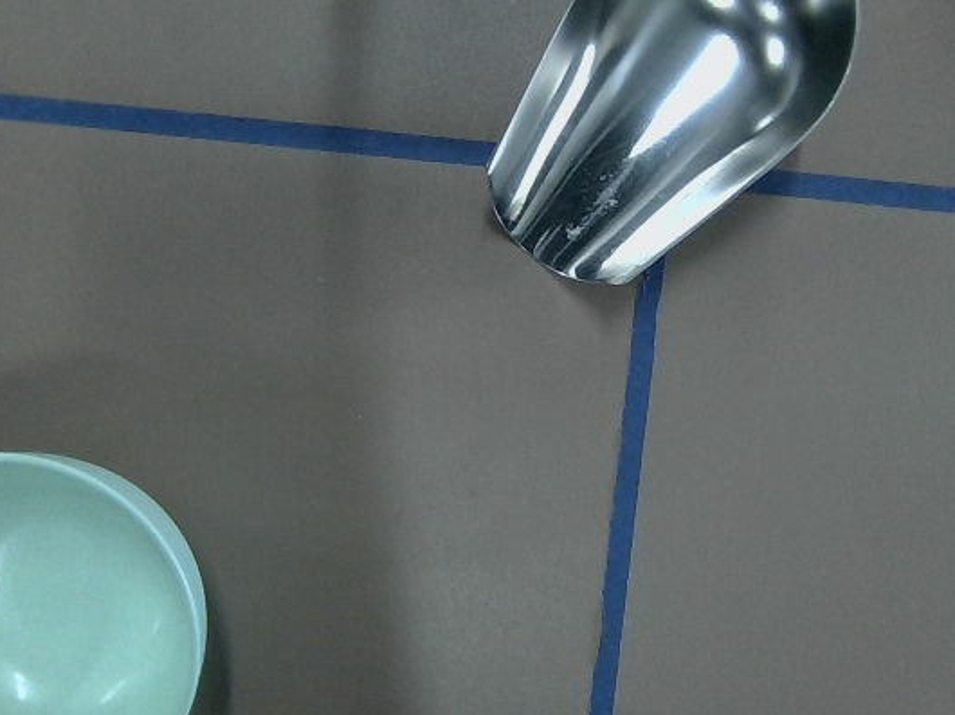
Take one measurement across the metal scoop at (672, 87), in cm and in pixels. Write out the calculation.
Physical size ≈ 9.5 cm
Endpoints: (559, 26), (788, 150)
Apparent size = √((788 − 559)² + (150 − 26)²) = 260 px
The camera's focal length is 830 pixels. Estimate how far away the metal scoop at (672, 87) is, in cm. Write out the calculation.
Distance from the camera = focal length × physical size ÷ apparent size = 830 × 9.5 ÷ 260 = 30.3 cm
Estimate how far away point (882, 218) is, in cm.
33.3
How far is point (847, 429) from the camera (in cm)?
34.1
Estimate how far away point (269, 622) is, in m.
0.351
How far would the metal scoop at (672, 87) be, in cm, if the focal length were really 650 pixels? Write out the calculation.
Distance from the camera = focal length × physical size ÷ apparent size = 650 × 9.5 ÷ 260 = 23.8 cm
